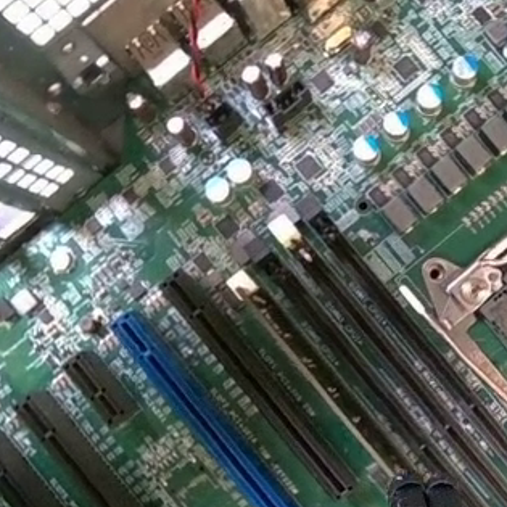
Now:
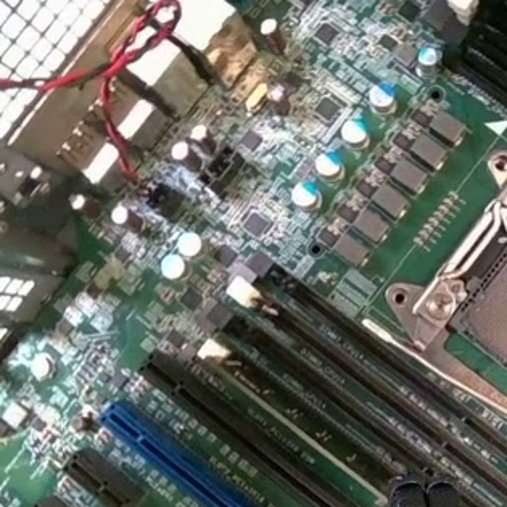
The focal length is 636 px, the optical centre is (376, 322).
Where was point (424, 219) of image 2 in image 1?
[477, 201]
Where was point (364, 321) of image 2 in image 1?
[397, 287]
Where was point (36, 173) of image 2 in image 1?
[101, 61]
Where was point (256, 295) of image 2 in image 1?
[297, 237]
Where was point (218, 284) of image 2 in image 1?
[257, 217]
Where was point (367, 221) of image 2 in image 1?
[422, 190]
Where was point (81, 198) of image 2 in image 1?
[139, 99]
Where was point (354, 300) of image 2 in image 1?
[390, 265]
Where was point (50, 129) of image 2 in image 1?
[126, 20]
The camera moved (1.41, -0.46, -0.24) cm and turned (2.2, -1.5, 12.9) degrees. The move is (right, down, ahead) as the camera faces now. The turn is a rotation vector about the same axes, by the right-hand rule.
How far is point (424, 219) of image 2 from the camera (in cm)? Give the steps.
In image 1: (477, 201)
Lens distortion: small
Corrected for the turn = (477, 201) rotated by (-2.2, 1.5, -12.9) degrees = (466, 204)
Parallax in x = 466 − 424 = 42 px
Pixels from centre = 466 − 376 = 90 px
Depth = (focal length × move right − pixels from centre × move ahead) ÷ parallax = (636 × 1.41 − 90 × (-0.24)) ÷ 42 = (896.76 − (-21.6)) ÷ 42 = 918.36 ÷ 42 = 21.9 cm
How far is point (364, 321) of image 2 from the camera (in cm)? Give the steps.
In image 1: (397, 287)
Lens distortion: small
Corrected for the turn = (397, 287) rotated by (-2.2, 1.5, -12.9) degrees = (408, 306)
Parallax in x = 408 − 364 = 44 px
Pixels from centre = 408 − 376 = 32 px
Depth = (focal length × move right − pixels from centre × move ahead) ÷ parallax = (636 × 1.41 − 32 × (-0.24)) ÷ 44 = (896.76 − (-7.68)) ÷ 44 = 904.44 ÷ 44 = 20.6 cm
